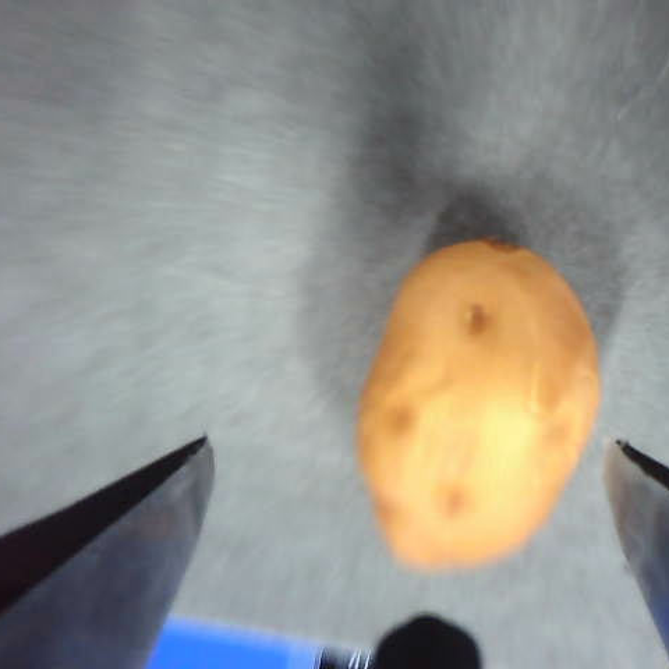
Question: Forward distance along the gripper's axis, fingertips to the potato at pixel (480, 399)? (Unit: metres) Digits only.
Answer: 0.025

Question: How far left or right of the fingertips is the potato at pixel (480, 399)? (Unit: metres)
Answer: right by 0.015

